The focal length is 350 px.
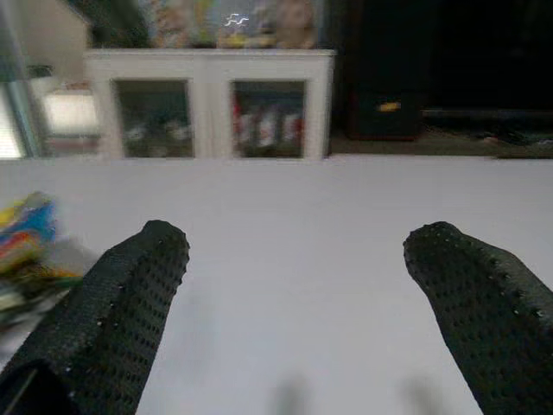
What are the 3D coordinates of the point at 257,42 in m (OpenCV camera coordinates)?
(-0.062, -0.533, 1.153)

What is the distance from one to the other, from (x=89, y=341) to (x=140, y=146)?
1105 mm

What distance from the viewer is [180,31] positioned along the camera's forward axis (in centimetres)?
112.2

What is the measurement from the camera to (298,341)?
25.2 centimetres

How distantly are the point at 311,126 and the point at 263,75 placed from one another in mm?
201

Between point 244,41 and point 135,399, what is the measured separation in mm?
1220

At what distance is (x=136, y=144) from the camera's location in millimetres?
1072

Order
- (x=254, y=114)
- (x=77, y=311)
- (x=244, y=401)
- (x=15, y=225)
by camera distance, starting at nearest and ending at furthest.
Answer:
(x=77, y=311) → (x=244, y=401) → (x=15, y=225) → (x=254, y=114)

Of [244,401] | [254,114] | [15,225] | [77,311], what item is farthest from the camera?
[254,114]

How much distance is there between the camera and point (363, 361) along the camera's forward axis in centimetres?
23.5

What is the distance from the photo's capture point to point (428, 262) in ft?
0.316

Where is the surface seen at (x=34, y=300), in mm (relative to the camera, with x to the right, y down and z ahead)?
(-197, 79, 285)

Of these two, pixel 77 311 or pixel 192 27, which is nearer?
pixel 77 311

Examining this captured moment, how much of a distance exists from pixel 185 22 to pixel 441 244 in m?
1.231

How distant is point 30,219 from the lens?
283 mm

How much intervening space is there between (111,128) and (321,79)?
635 mm

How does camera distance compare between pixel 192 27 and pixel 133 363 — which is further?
pixel 192 27

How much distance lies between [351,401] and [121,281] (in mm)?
190

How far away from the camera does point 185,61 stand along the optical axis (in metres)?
0.966

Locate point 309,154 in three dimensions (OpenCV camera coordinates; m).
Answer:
(0.104, -0.153, 1.073)

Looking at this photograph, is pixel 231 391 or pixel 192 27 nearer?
pixel 231 391

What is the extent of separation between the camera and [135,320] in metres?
0.073

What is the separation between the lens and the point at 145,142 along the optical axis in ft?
3.515
